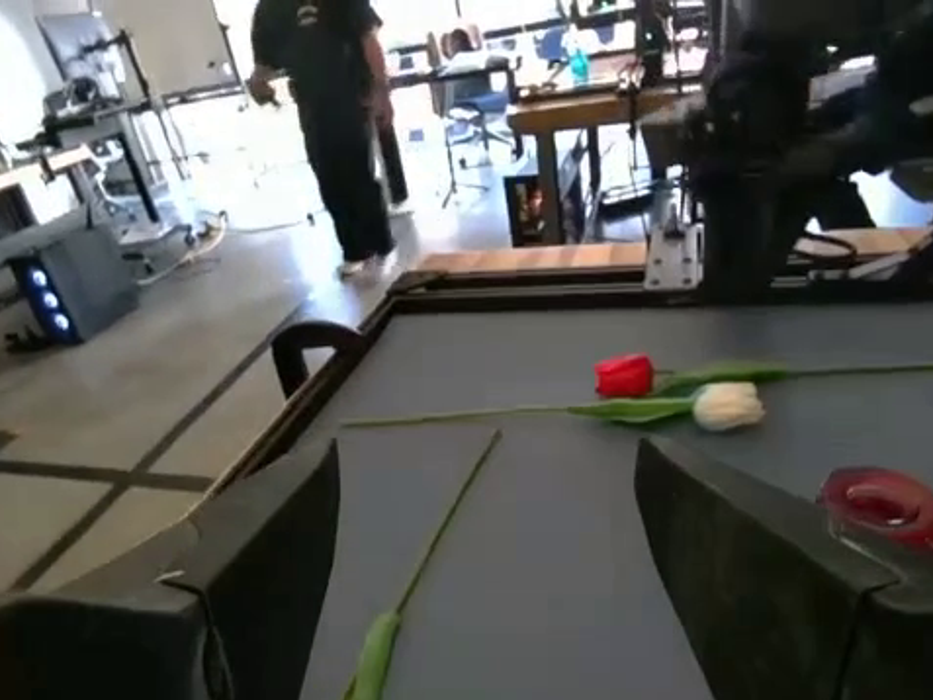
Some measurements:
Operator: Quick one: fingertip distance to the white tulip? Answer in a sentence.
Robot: It's 391 mm.
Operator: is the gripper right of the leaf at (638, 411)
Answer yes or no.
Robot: No.
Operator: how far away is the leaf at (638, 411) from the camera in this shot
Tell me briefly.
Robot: Close to 481 mm.
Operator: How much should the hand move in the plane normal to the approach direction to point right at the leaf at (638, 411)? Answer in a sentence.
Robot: Move the gripper 148 mm right and 147 mm down.
